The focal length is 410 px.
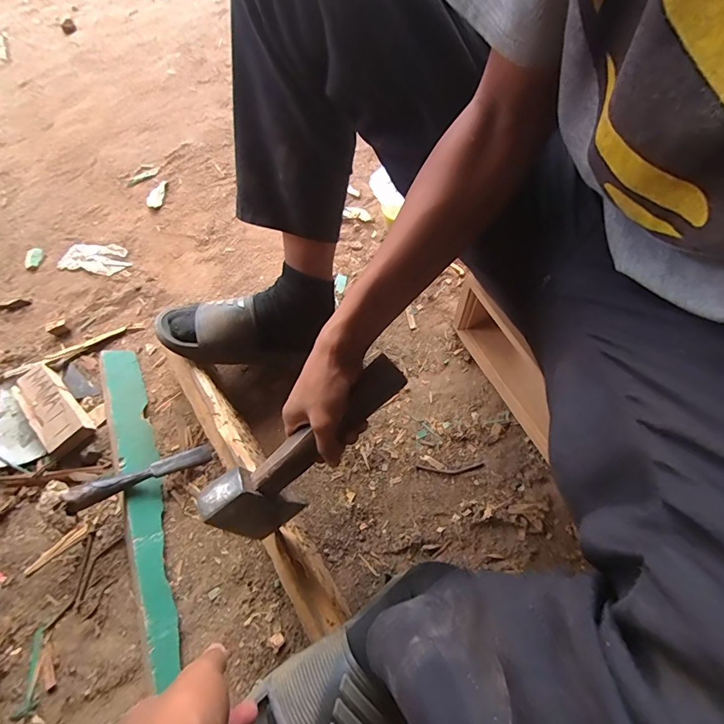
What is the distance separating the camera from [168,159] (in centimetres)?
83.1

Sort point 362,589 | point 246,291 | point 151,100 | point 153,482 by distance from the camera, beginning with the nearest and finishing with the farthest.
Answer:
point 362,589 < point 153,482 < point 246,291 < point 151,100

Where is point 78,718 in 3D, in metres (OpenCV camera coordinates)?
(-0.336, 0.423, 0.482)

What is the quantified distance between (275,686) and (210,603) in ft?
0.651

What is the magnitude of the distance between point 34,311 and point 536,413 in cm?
84.1

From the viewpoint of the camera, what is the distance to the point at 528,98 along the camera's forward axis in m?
0.294

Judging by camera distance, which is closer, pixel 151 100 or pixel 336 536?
pixel 336 536

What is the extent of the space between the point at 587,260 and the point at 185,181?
0.774 metres

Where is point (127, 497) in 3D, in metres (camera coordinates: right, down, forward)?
(-0.314, 0.181, 0.544)

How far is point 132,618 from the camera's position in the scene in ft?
1.692

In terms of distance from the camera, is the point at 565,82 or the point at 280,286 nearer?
the point at 565,82

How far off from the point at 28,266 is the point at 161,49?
2.039ft

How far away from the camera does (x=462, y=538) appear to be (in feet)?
1.773

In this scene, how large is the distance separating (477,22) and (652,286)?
0.210 m

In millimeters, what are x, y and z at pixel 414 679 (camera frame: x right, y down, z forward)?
(33, 197, 251)

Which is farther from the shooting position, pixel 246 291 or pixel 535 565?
pixel 246 291

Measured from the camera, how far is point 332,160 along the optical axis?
18.30 inches

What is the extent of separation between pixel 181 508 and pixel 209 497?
22.9 cm

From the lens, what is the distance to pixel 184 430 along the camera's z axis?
23.92 inches

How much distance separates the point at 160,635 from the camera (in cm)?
48.7

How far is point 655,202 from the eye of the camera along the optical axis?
236 mm

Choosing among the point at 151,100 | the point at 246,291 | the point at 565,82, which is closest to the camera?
the point at 565,82

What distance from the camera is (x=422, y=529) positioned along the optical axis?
0.547m
